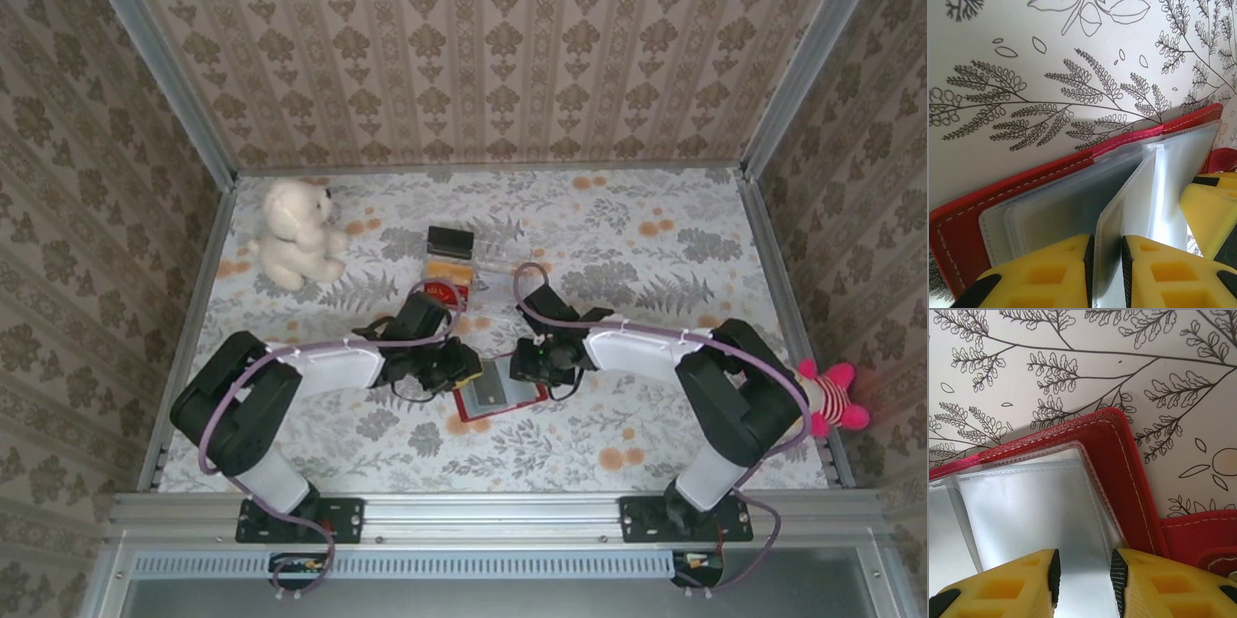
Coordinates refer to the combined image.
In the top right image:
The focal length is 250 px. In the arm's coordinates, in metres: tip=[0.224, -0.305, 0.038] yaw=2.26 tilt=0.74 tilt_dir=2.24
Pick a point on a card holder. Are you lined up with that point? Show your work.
Card holder: pixel (958, 221)
Spot straight below the gripper: (1109, 245)
Offset right in the image ~ -0.041 m
Offset up in the image ~ 0.023 m
Image right, in the arm's axes = (cos(yaw), sin(yaw)) = (cos(2.26), sin(2.26)) = (-0.636, 0.772)
Image up, in the arm's axes = (-sin(yaw), cos(yaw)) = (-0.772, -0.636)
Move = offset right * image right + offset up * image up = -0.041 * (-0.636, 0.772) + 0.023 * (-0.772, -0.636) = (0.008, -0.046) m
Goal = tip + move = (0.224, -0.305) + (0.008, -0.046) = (0.232, -0.351) m
Length of the move = sqrt(0.008**2 + (-0.046)**2) = 0.047 m
Lined up (within 0.02 m)? 0.047 >= 0.02, so no
